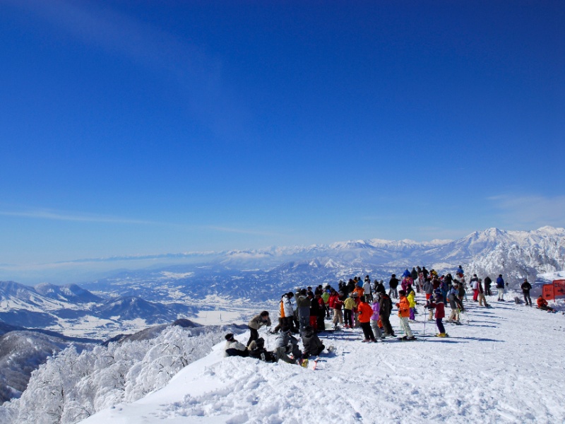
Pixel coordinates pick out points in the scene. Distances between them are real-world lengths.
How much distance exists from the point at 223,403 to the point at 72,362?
136 ft

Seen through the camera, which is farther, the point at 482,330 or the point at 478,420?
the point at 482,330

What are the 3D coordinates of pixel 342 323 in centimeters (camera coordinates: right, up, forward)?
(381, -701, 1952)

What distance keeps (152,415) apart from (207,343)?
22.1 m

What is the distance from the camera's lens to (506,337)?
15.4 metres

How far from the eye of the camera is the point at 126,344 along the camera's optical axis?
120ft

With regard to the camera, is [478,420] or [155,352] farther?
[155,352]

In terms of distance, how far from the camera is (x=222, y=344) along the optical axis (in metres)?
18.5

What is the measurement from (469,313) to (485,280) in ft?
36.0

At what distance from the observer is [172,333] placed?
28.1 m

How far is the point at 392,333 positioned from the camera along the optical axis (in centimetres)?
1548

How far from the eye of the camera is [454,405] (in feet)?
24.0

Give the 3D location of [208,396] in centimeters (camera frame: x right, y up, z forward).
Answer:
(-194, -483, 812)

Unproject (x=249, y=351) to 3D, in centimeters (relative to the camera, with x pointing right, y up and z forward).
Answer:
(-127, -540, 1198)

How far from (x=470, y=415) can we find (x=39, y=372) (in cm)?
4818

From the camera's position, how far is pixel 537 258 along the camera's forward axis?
55.3m

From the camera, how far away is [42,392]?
33.4 metres

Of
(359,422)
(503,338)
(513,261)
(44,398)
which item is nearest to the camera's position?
(359,422)

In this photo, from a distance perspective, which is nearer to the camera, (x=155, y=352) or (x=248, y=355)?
(x=248, y=355)

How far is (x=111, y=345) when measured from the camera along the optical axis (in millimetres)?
38219

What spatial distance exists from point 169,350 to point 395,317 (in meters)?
17.7

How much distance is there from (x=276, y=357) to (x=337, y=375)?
3071 millimetres

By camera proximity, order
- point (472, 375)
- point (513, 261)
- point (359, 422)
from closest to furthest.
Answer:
point (359, 422), point (472, 375), point (513, 261)
